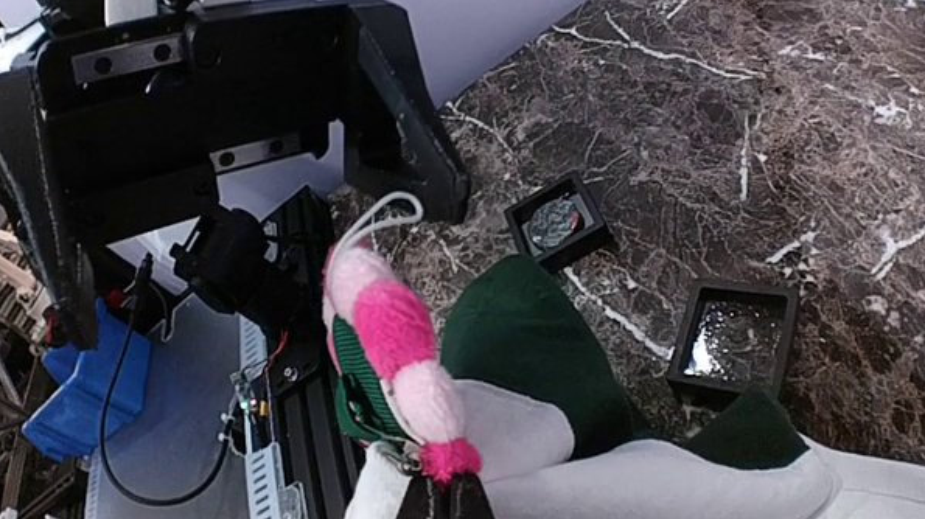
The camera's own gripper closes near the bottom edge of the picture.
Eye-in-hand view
(1) how should u move the fingers to reach the pink petal located at (397,325) (side, height, depth)
Solution: Left by 0.9 cm, up by 3.0 cm, forward by 1.5 cm
(2) how far is the metal pin located at (411,459) off the gripper centerline, left or right?
Solution: Left by 0.7 cm
(3) vertical distance from gripper axis to the metal pin located at (411,459) (end-effector frame)?
Solution: Up by 0.7 cm
